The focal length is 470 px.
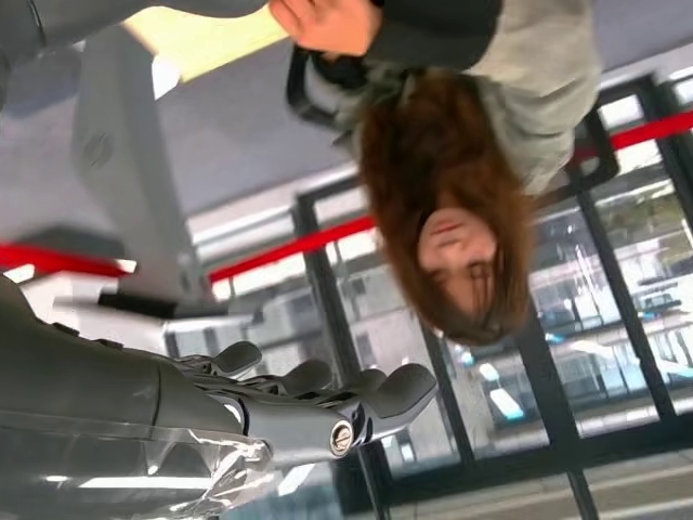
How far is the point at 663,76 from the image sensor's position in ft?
10.765

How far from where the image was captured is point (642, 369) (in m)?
3.265

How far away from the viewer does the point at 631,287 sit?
332.3 cm

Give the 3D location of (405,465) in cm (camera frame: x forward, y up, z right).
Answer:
(341.3, -149.4, 42.4)

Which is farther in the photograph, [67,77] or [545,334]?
[545,334]

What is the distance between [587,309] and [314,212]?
6.812 ft

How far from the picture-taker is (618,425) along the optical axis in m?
3.245

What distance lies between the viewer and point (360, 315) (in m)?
3.584

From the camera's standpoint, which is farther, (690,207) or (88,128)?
(690,207)

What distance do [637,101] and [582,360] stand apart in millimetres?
1792

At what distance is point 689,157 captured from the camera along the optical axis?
320.5cm

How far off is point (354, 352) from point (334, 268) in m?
0.664

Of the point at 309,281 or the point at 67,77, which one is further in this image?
the point at 309,281

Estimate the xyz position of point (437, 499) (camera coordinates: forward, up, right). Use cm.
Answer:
(334.7, -170.8, 64.6)

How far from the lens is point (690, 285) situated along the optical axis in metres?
3.275

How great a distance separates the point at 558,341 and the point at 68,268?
126.17 inches

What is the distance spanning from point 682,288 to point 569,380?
0.953 metres

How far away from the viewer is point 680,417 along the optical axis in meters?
3.195

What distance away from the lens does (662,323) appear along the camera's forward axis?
3.277 meters

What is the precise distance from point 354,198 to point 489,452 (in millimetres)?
2086

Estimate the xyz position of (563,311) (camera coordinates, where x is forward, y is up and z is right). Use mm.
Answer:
(3381, -360, 1506)
